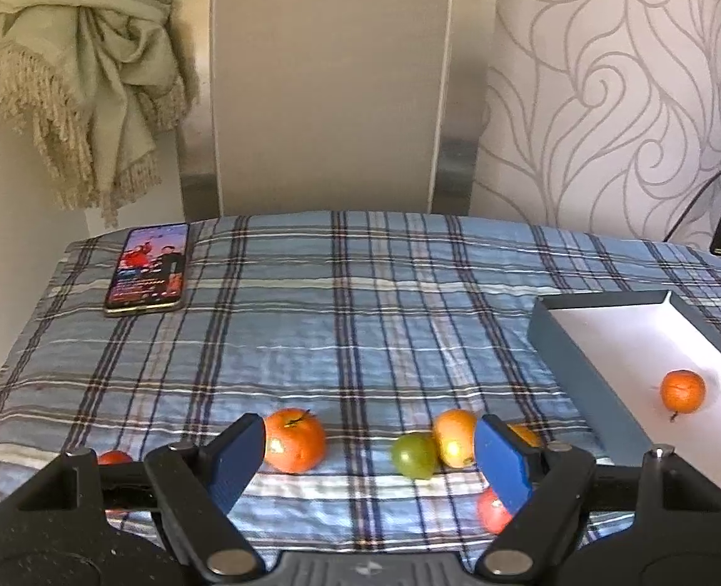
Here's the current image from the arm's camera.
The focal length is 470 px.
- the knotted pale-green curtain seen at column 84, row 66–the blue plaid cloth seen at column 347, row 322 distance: 38cm
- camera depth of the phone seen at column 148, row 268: 44cm
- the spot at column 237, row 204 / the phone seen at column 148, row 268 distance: 21cm
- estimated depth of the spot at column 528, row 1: 51cm
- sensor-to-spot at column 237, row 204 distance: 62cm
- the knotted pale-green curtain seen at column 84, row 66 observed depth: 38cm
